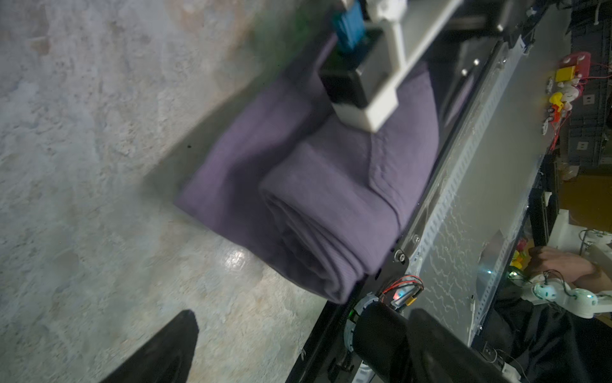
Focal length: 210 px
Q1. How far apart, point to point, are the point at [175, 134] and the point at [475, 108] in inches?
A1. 16.8

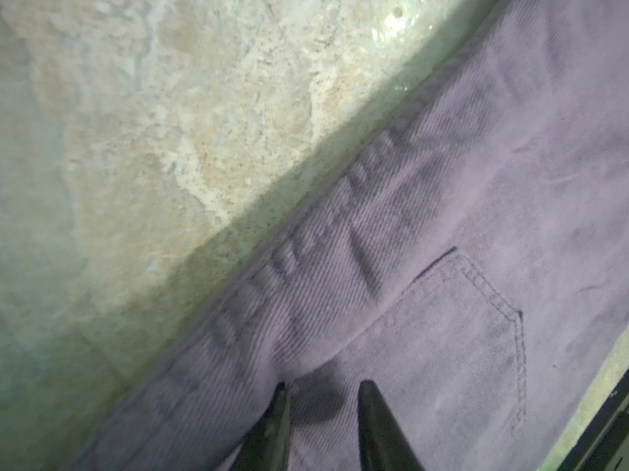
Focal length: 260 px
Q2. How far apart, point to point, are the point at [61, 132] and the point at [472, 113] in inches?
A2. 5.1

